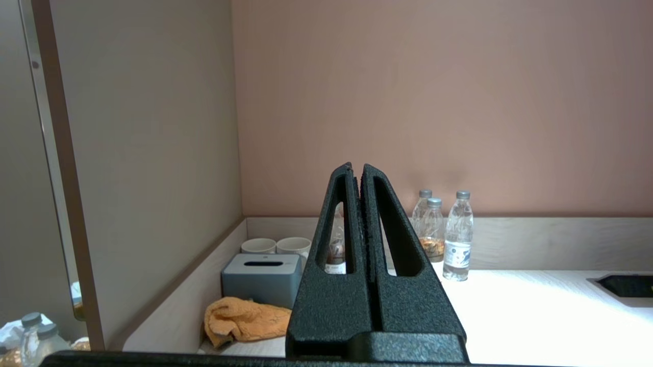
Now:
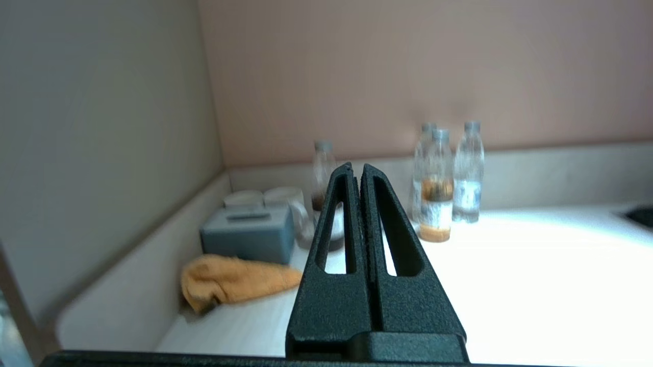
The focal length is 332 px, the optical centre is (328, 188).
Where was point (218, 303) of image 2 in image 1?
[234, 341]
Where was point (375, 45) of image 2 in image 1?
[382, 121]
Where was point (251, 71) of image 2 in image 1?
[275, 136]
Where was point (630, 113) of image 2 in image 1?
[601, 191]
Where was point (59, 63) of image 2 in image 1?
[142, 145]
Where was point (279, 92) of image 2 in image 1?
[297, 154]
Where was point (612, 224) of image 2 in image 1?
[587, 289]
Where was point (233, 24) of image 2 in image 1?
[263, 97]
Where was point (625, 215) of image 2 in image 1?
[597, 281]
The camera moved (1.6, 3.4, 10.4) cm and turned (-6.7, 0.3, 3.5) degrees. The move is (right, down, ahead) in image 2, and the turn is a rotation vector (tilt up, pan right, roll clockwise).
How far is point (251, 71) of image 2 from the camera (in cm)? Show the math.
Same point in image 1: (275, 136)
Lens distortion: small
Without the rotation = (275, 136) rotated by (6.7, -0.3, -3.5) degrees = (267, 99)
Parallax in y = 99 - 71 = 28 px
Pixels from centre = 99 - 188 = -89 px
Depth = (focal length · move down - pixels from centre · move ahead) / parallax = (332 · 3.4 - (-89) · 10.4) / 28 = (1128.8 - (-925.6)) / 28 = 2054.4 / 28 = 73.4 cm
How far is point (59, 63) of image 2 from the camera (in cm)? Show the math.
Same point in image 1: (142, 145)
Lens distortion: small
Without the rotation = (142, 145) rotated by (6.7, -0.3, -3.5) degrees = (132, 116)
Parallax in x = 132 - 59 = 73 px
Pixels from centre = 132 - 328 = -196 px
Depth = (focal length · move right - pixels from centre · move ahead) / parallax = (332 · 1.6 - (-196) · 10.4) / 73 = (531.2 - (-2038.4)) / 73 = 2569.6 / 73 = 35.2 cm
